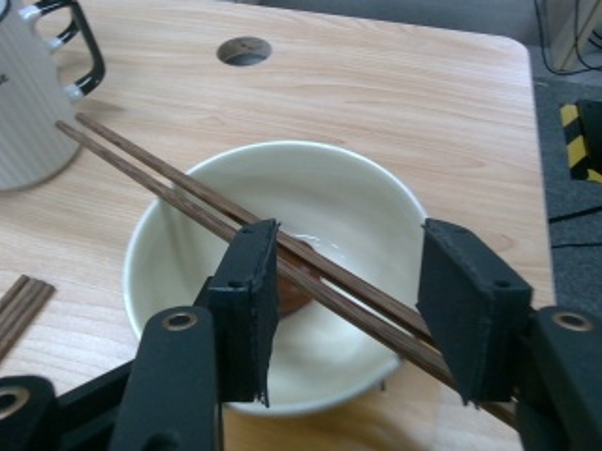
If I'm looking through this camera, how far away is the point at 360,173, in meters? Return JSON. -> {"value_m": 0.188}
If I'm looking through this camera, how far away is the point at 533,342, in meters? Return JSON. -> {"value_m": 0.066}
If I'm looking through this camera, how far away is the point at 76,162, in meters? Return JSON. -> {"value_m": 0.289}
If I'm looking through this camera, how far away is the cream bowl at 360,202, in meters? Return JSON. -> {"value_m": 0.196}
If I'm looking through this camera, how far away is the point at 132,93, in meters? Return JSON. -> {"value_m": 0.336}
If I'm looking through this camera, how far away is the point at 473,337, in meters? Return JSON. -> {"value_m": 0.075}
Work out how far the point at 234,395 is from the camera's viewpoint. [meters] Return JSON. -> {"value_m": 0.076}
Tell me how far into the scene the point at 347,342 sits, measured from the camera. [meters] Return JSON. -> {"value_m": 0.205}
